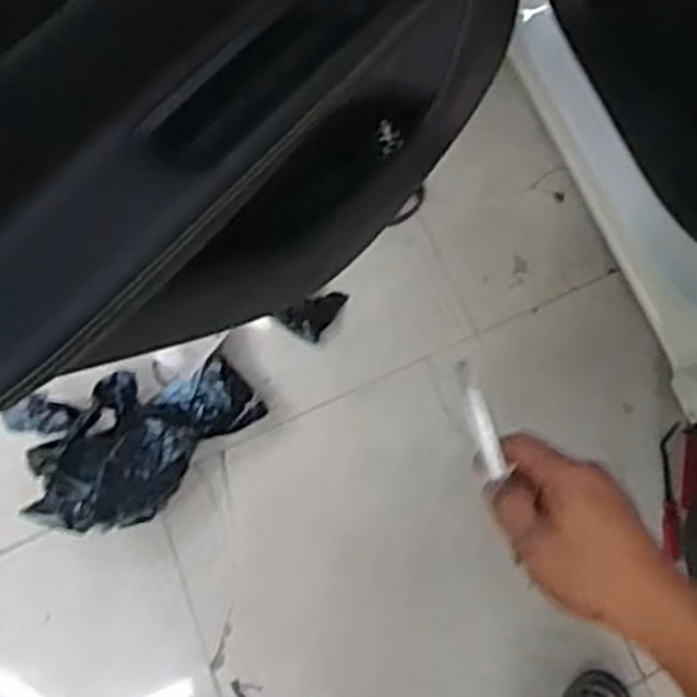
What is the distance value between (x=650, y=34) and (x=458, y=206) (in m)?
0.58

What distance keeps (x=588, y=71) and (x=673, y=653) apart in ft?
3.01

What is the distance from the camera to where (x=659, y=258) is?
1079 millimetres

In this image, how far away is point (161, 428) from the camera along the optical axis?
1.57m

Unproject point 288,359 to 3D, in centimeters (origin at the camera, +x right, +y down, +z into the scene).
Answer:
(-10.1, 1.6, 159.0)

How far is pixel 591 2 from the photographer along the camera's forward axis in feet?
3.79

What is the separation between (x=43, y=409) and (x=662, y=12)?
4.099 feet

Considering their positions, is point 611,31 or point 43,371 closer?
point 43,371

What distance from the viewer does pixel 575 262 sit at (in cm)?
155.2

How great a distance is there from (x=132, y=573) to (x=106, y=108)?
1.14 meters

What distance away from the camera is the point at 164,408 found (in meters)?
1.58

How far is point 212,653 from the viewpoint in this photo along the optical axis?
60.04 inches

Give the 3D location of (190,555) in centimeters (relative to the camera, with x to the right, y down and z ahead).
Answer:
(-25.9, 34.3, 157.6)

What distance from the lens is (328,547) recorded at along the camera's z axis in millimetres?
1531

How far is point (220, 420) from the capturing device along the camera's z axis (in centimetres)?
158.1

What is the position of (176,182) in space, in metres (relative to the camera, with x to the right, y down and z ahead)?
(-0.128, -0.127, 0.669)

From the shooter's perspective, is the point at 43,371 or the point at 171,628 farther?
the point at 171,628

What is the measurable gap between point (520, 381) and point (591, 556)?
112.4 cm

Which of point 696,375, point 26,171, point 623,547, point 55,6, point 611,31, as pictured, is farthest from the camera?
point 611,31

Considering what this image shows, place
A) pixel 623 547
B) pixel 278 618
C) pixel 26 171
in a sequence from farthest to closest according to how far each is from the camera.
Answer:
1. pixel 278 618
2. pixel 26 171
3. pixel 623 547

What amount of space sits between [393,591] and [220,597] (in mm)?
294

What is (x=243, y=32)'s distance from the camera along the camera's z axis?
0.66 meters

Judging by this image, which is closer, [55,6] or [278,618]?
[55,6]
